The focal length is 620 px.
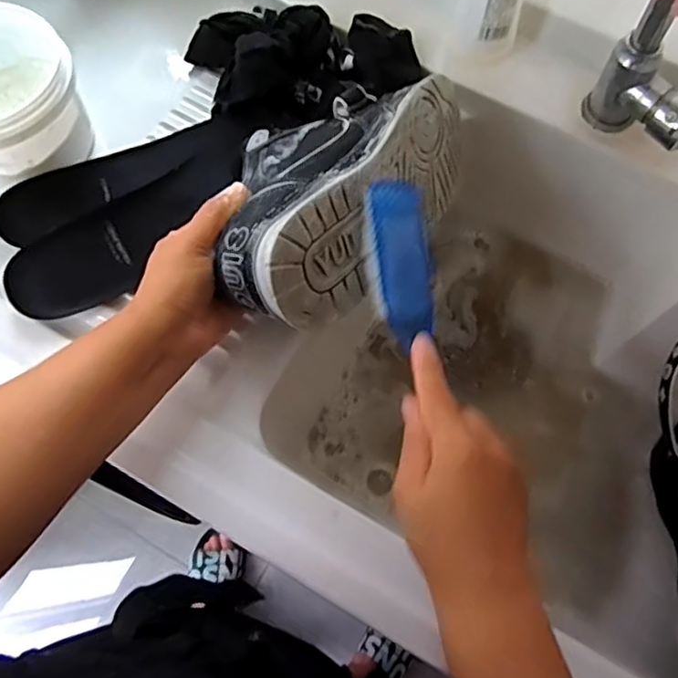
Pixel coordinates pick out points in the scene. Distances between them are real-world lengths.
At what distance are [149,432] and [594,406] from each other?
16.24 inches

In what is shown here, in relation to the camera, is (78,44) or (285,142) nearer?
(285,142)

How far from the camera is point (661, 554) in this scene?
56.5cm

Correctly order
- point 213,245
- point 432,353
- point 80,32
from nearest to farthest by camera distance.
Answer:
point 432,353, point 213,245, point 80,32

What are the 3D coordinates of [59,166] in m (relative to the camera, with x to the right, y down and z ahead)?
(-0.231, -0.147, 0.526)

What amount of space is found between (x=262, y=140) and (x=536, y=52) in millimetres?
294

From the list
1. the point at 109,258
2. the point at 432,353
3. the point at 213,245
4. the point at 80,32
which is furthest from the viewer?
the point at 80,32

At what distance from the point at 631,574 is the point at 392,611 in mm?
278

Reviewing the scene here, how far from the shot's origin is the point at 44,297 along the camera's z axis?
1.568 feet

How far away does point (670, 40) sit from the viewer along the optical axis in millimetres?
522

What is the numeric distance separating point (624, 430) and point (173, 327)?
1.453 ft

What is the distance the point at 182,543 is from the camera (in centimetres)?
129.2

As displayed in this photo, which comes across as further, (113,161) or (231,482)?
(113,161)

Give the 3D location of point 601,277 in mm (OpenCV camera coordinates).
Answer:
(283, -68, 643)

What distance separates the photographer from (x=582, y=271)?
653mm

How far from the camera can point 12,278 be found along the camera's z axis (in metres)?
0.48

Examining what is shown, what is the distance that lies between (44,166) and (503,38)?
41.1 centimetres

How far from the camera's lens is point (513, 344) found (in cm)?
64.0

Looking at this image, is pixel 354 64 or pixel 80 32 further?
pixel 80 32

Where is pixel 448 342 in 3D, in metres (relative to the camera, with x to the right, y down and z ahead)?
(0.115, 0.001, 0.638)

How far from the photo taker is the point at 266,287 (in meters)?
0.39

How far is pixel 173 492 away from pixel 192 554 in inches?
35.18

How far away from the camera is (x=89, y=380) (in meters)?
0.39
